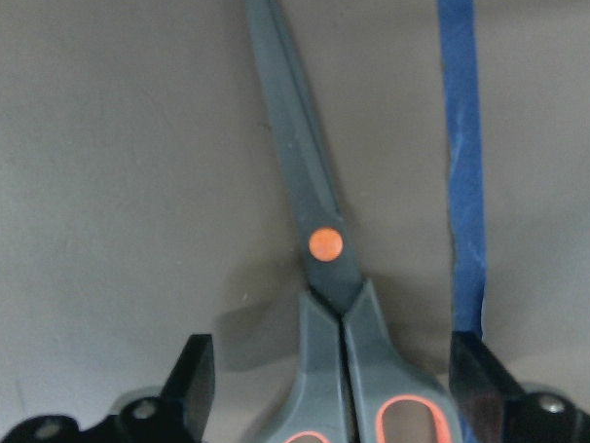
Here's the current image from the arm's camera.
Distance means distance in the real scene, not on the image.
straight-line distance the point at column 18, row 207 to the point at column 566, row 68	16.8 cm
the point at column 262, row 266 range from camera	14.3 cm
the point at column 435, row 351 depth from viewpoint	14.9 cm
